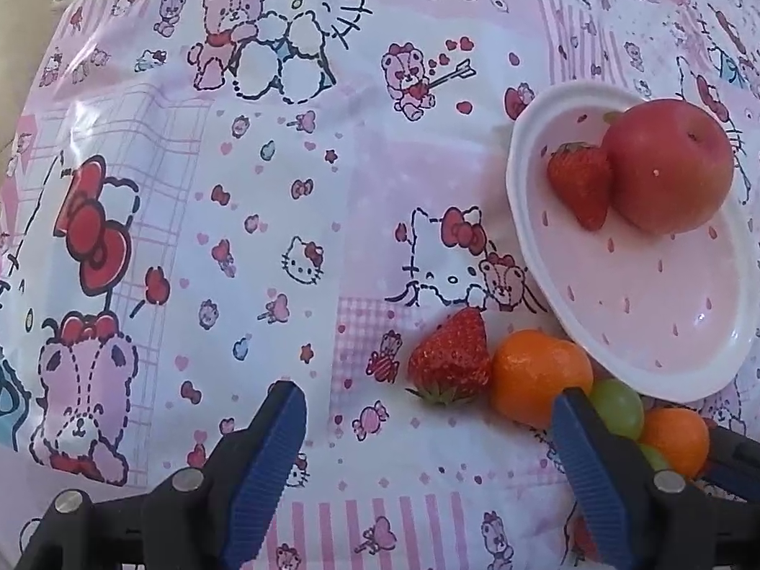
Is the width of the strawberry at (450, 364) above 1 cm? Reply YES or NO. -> YES
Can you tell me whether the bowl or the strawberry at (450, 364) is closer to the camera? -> The strawberry
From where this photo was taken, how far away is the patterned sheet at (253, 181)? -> Approximately 17.4 cm
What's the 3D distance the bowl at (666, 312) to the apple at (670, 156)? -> Approximately 9.5 cm
